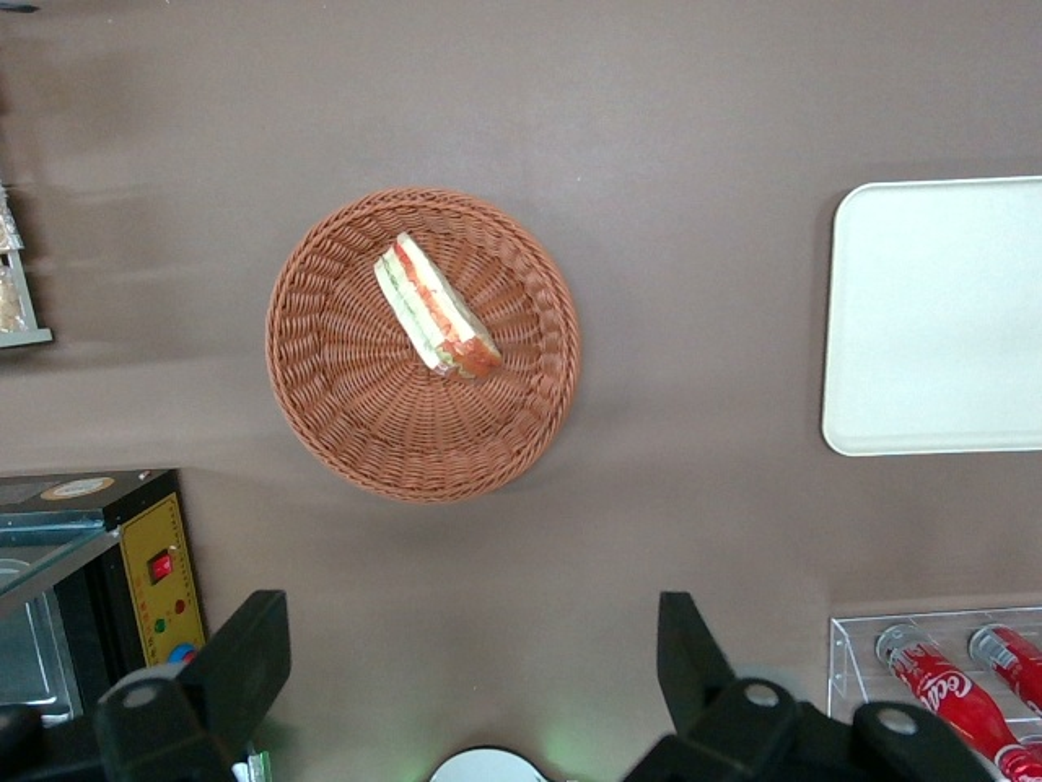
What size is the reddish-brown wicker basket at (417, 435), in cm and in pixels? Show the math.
Physical size ≈ 29.0 cm
Edges: (266, 345), (578, 345)
Size in the image = 578 - 266 = 312 px
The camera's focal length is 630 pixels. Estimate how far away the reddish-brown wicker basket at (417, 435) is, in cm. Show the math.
Depth = focal length × physical size / size in the image = 630 × 29.0 / 312 = 58.6 cm
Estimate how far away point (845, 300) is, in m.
0.613
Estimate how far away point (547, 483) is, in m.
0.661
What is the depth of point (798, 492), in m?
0.656
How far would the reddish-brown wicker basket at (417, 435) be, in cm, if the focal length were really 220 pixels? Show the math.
Depth = focal length × physical size / size in the image = 220 × 29.0 / 312 = 20.4 cm
